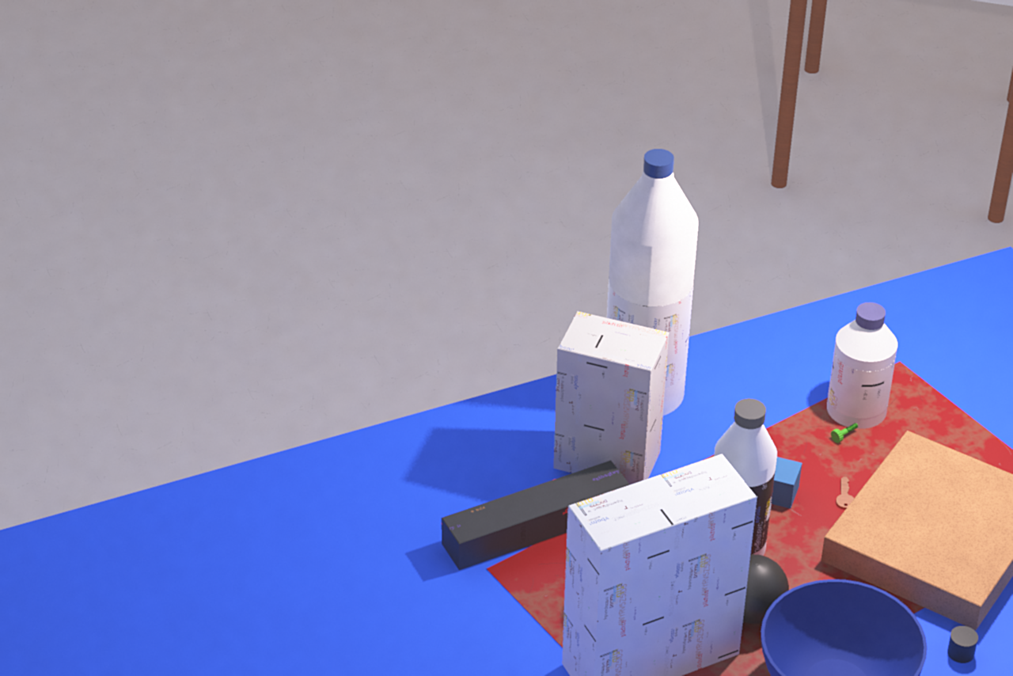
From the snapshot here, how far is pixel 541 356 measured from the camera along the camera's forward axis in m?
3.576

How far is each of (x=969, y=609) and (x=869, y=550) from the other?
0.113m

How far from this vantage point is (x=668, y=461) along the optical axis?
7.678 feet

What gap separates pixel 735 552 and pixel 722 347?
487 millimetres

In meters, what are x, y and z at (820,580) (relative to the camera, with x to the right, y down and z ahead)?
(0.298, 0.231, 2.120)

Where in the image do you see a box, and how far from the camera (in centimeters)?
(658, 574), 200.2 centimeters

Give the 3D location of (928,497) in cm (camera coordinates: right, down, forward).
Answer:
(42.6, 16.1, 225.1)

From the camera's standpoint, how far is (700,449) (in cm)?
235.6

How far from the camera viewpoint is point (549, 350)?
358.8cm

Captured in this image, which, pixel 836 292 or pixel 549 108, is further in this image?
pixel 549 108

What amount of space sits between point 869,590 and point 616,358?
33.5 cm

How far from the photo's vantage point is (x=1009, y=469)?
233.5 centimetres

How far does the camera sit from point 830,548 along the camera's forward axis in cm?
221.2

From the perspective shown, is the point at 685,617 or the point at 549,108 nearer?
the point at 685,617

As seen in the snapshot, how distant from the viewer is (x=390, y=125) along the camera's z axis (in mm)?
4069

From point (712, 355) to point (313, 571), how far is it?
0.537 m

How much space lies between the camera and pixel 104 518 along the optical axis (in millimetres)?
2268

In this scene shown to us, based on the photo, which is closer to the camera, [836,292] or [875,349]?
[875,349]
